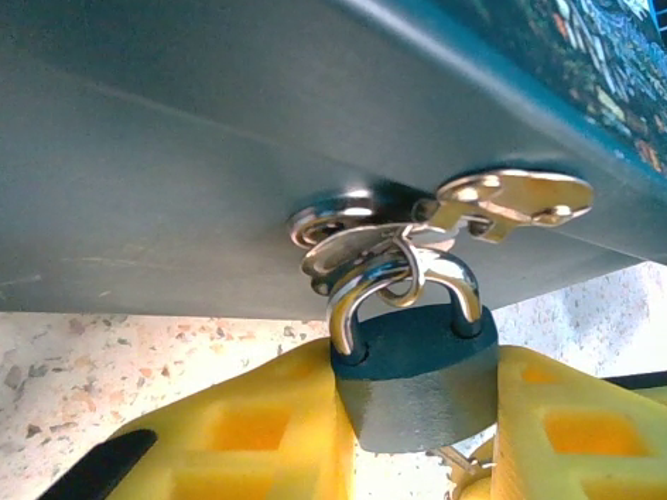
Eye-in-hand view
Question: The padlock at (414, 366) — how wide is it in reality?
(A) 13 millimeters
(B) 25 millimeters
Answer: B

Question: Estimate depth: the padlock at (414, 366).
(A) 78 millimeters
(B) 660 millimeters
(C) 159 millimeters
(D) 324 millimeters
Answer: A

